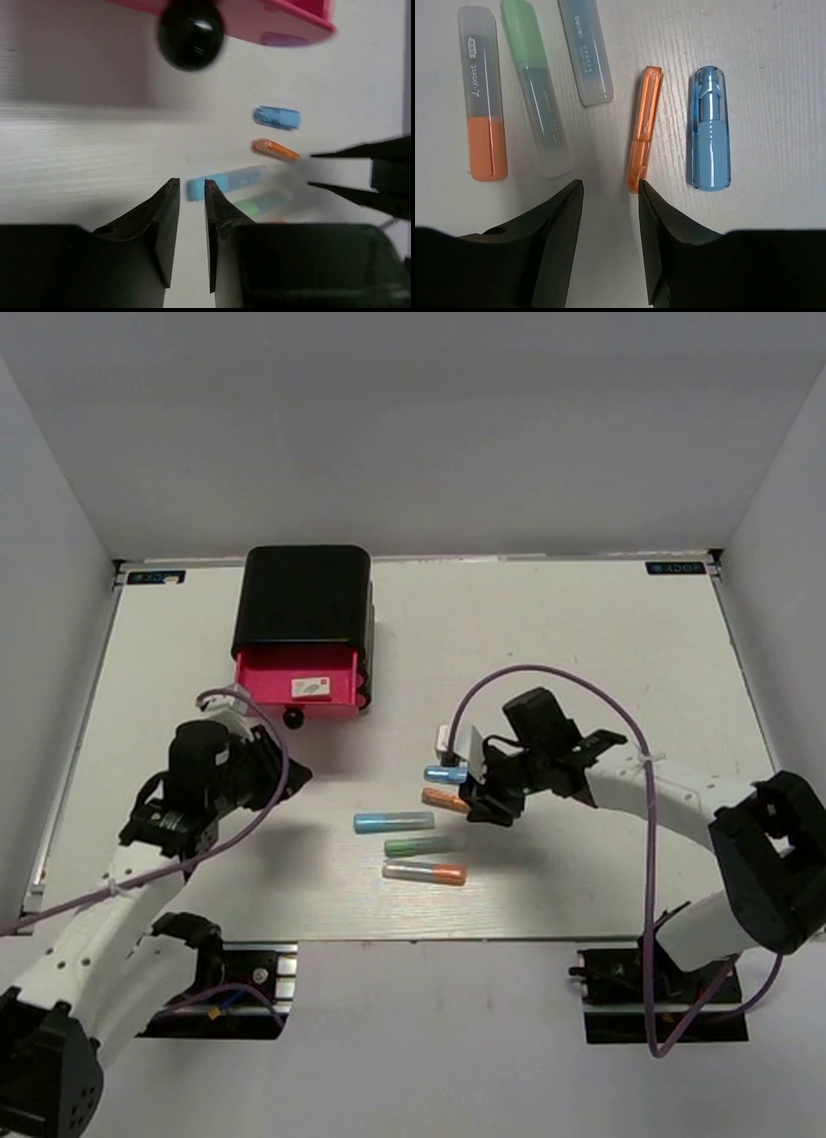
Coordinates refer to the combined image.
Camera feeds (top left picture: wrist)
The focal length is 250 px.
1. distance camera the knob at 191,37
In m, please.
0.105
2. How far does the light blue stick at 226,181 lie from the point of view of this shot (m)?
0.285
3. How far is the light blue stick at 226,181 from the knob at 191,37 (m)?
0.200
4. Let me know the depth of the point at 220,76. In m, please.
0.293
5. I want to know how far the point at 276,205 is from the camera. In m, please.
0.344
6. Check whether the distance from the camera to the point at 57,185 is below 0.35 m.
yes
